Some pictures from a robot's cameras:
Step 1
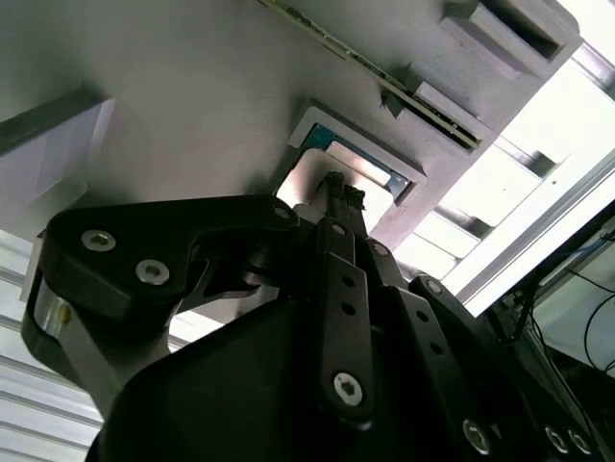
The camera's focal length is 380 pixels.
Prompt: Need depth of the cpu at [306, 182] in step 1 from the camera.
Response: 15.6cm.

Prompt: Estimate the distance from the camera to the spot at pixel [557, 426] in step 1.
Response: 8.1cm.

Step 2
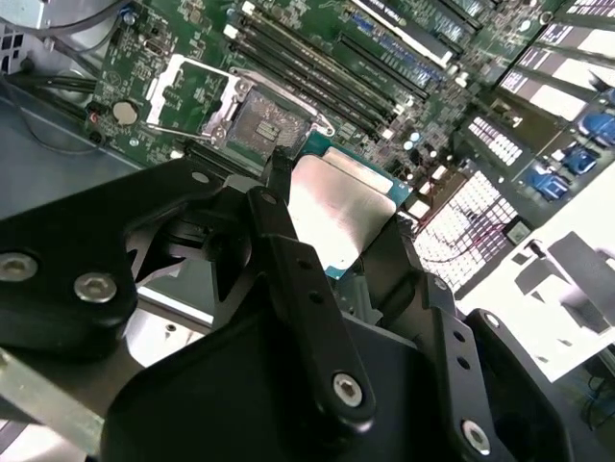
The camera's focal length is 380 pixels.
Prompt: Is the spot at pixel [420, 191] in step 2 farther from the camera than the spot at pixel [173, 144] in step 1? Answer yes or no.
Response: Yes.

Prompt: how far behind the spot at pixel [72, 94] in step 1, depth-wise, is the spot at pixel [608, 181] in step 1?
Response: 3.0cm.

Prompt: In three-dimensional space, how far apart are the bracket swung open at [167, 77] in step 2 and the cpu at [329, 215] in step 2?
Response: 19.6cm.

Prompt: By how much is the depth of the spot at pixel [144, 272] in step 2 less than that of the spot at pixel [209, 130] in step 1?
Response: 6.2cm.

